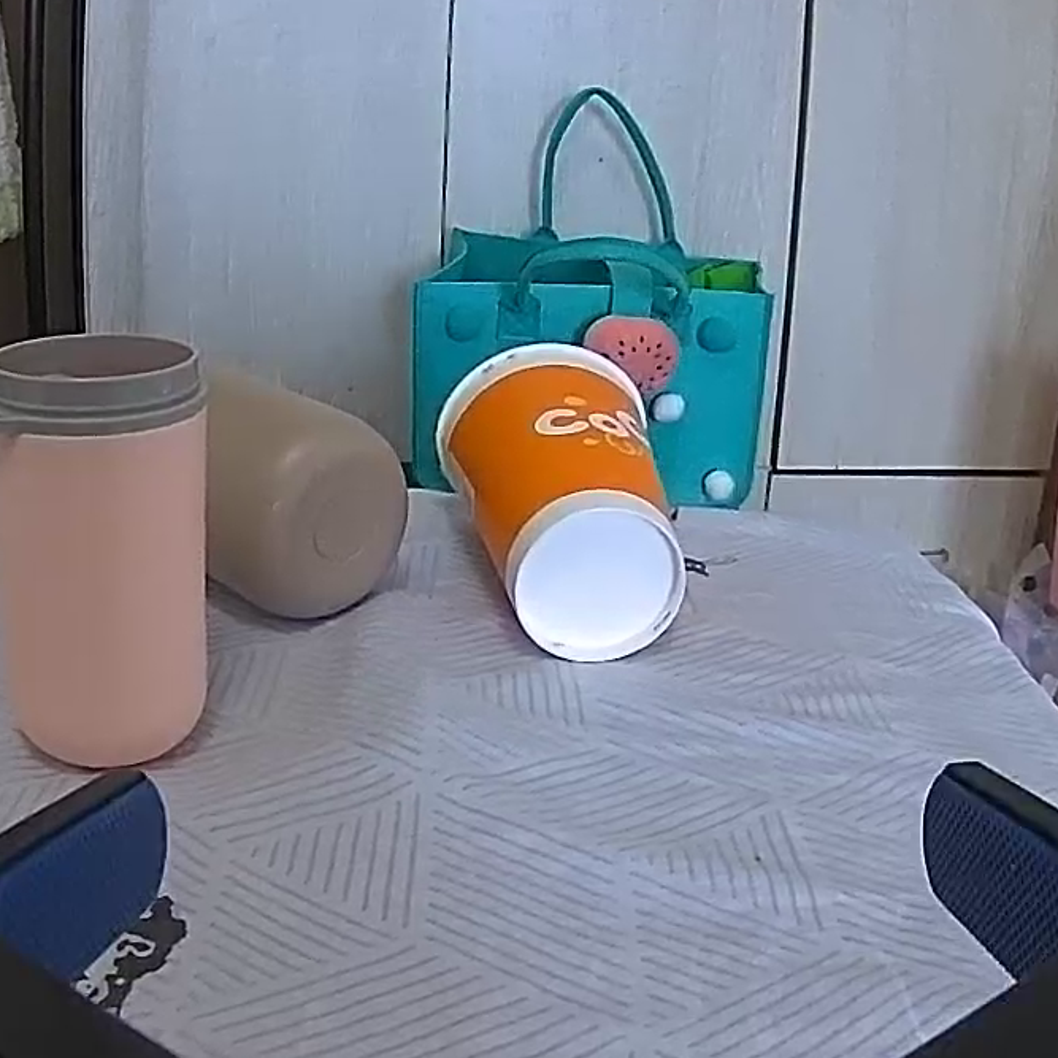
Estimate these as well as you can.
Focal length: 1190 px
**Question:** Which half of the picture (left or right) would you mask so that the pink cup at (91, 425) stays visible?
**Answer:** right

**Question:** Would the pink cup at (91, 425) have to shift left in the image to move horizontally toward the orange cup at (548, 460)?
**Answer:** no

